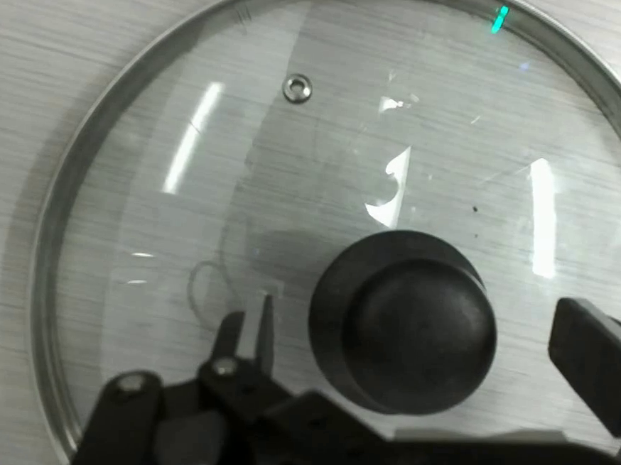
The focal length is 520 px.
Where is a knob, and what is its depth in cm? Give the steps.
Location: (418, 334)
Edges: (308, 322), (495, 322)
Span in pixels = 495 - 308 = 187 px
Physical span: about 6.0 cm
Distance from the camera = focal length * physical span / span in pixels = 520 * 6.0 / 187 = 16.7 cm
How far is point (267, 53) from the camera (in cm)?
20.1
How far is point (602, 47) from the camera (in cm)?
21.3
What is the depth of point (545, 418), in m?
0.224
